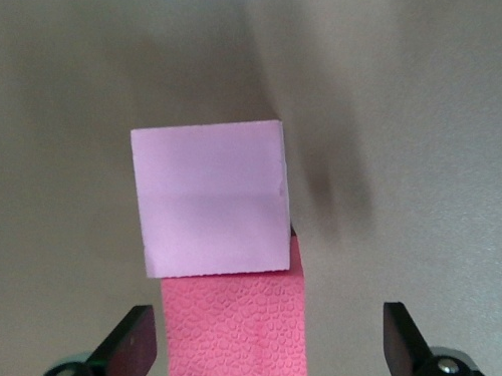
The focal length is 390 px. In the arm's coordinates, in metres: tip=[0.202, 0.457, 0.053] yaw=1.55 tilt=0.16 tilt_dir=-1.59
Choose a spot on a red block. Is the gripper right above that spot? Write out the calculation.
Red block: pixel (236, 336)
Where the gripper would land: (270, 308)
Offset right in the image: about -0.013 m
Offset up in the image: about -0.010 m
Image right, in the arm's axes = (cos(yaw), sin(yaw)) = (cos(1.55), sin(1.55)) = (0.021, 1.000)
Image up, in the arm's axes = (-sin(yaw), cos(yaw)) = (-1.000, 0.021)
Move = offset right * image right + offset up * image up = -0.013 * (0.021, 1.000) + (-0.010) * (-1.000, 0.021) = (0.010, -0.013) m
New position = tip + move = (0.202, 0.457) + (0.010, -0.013) = (0.212, 0.444) m
Distance to move = sqrt(0.010^2 + (-0.013)^2) = 0.016 m
Lined up (within 0.02 m)? 0.016 < 0.02, so yes
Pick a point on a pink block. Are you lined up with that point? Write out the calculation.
Pink block: pixel (213, 197)
Where the gripper would land: (270, 308)
Offset right in the image: about -0.021 m
Offset up in the image: about 0.049 m
Image right, in the arm's axes = (cos(yaw), sin(yaw)) = (cos(1.55), sin(1.55)) = (0.021, 1.000)
Image up, in the arm's axes = (-sin(yaw), cos(yaw)) = (-1.000, 0.021)
Move = offset right * image right + offset up * image up = -0.021 * (0.021, 1.000) + 0.049 * (-1.000, 0.021) = (-0.049, -0.020) m
New position = tip + move = (0.202, 0.457) + (-0.049, -0.020) = (0.153, 0.437) m
Distance to move = sqrt((-0.049)^2 + (-0.020)^2) = 0.053 m
Lined up (within 0.02 m)? 0.053 >= 0.02, so no
